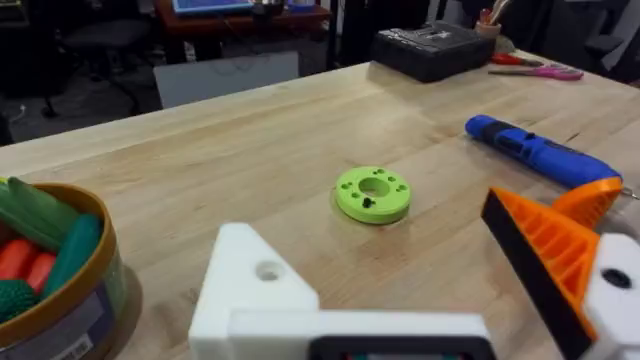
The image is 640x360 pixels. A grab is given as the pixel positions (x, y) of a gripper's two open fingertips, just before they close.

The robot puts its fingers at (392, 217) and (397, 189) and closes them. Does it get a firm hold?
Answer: No

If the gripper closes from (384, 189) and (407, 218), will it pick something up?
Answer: No

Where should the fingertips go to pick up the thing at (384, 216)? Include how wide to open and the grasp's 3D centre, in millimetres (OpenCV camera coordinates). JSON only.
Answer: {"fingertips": [[335, 223], [376, 196]], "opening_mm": 71, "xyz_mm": [46, 30, 419]}

